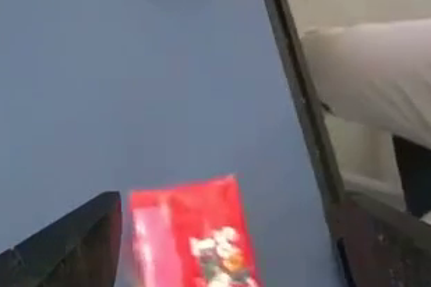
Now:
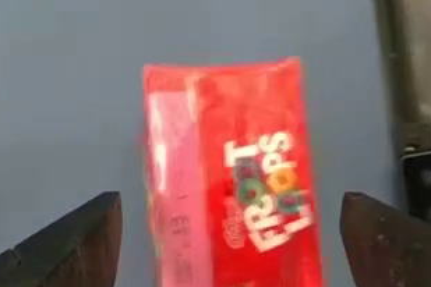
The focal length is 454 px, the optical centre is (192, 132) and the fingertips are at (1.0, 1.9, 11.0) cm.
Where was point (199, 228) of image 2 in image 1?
out of view
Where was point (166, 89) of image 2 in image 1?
[146, 205]
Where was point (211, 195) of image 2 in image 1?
[185, 278]
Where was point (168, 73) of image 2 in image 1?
[146, 193]
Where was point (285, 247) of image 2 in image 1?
out of view
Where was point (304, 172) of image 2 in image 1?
[248, 254]
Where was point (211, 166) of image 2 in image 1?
[182, 256]
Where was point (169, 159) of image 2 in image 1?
[153, 254]
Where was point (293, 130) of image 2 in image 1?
[236, 225]
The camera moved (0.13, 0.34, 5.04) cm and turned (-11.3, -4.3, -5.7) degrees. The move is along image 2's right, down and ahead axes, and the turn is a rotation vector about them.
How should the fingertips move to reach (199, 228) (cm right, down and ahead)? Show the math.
Same point in image 1: out of view, so can't triangulate
Estimated depth ≈ 10.7 cm
Right of the camera = (x - centre x) * depth / focal length = (199 - 192) * 10.7 / 454 = 0.2 cm
Down from the camera = (y - centre y) * depth / focal length = (228 - 132) * 10.7 / 454 = 2.3 cm
From the fingertips = (right, down, depth) - fingertips = (0.2, 2.3, 10.7) - (1.0, 1.9, 11.0) = (-0.8, 0.4, -0.3) cm
Between the fingers? yes
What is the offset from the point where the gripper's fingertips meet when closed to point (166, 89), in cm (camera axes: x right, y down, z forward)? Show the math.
Same point in image 1: (146, 205)
Lens distortion: small
Corrected for the turn = (146, 205) rotated by (11.3, 4.3, 5.7) degrees = (178, 112)
Shift in y = 112 - 89 = 23 px
Pixels from centre = 112 - 132 = -20 px
Depth = (focal length * move down - pixels from centre * move ahead) / shift = (454 * 0.34 - (-20) * 5.04) / 23 = (154.36 - (-100.8)) / 23 = 255.16 / 23 = 11.1 cm
Right of the camera = (x - centre x) * depth / focal length = (166 - 192) * 11.1 / 454 = -0.6 cm
Down from the camera = (y - centre y) * depth / focal length = (89 - 132) * 11.1 / 454 = -1.1 cm
From the fingertips = (right, down, depth) - fingertips = (-0.6, -1.1, 11.1) - (1.0, 1.9, 11.0) = (-1.6, -3.0, 0.1) cm
Between the fingers? no
